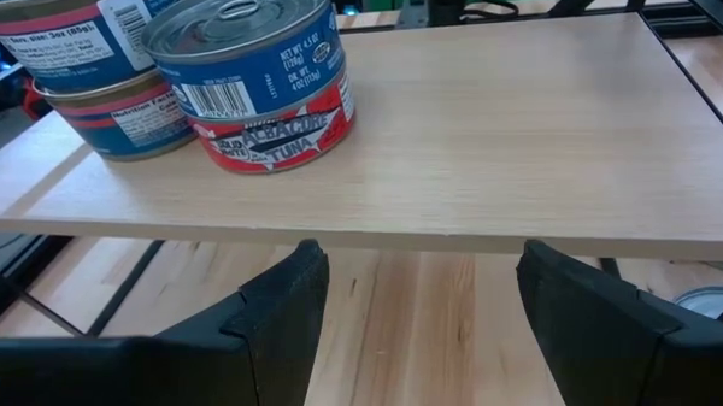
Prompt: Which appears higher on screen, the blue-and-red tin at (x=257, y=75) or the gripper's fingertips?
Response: In the frame, the blue-and-red tin at (x=257, y=75) appears higher than the gripper's fingertips.

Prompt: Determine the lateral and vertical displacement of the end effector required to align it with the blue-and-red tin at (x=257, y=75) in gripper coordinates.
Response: You'd move 6.1 cm to the left and 4.6 cm up.

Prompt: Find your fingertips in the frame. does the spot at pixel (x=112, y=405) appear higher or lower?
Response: In the frame, the spot at pixel (x=112, y=405) appears lower than the fingertips.

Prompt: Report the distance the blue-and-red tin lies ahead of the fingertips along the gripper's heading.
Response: Around 6.3 cm forward.

